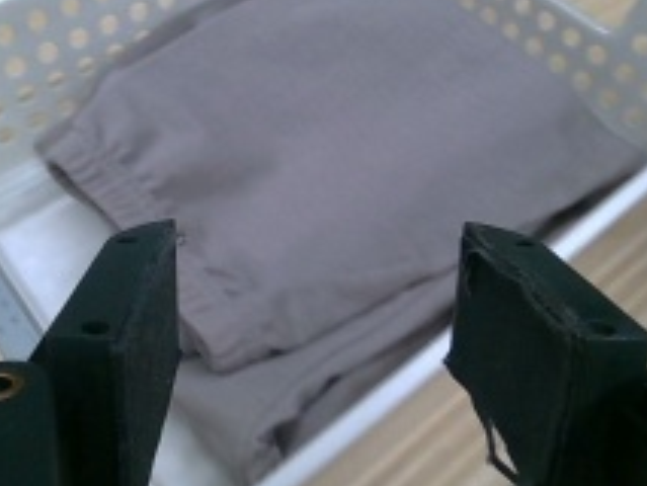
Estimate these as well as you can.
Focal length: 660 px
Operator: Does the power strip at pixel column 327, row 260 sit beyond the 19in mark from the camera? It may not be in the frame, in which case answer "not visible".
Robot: not visible
Operator: Could you estimate how far the surface at column 296, row 372 is from the camera?
Robot: I'd say 9.0in.
Operator: Point to the garment, then give the depth in inches. It may not be in the frame, in which case answer "not visible".
Robot: column 350, row 168, 11.6in
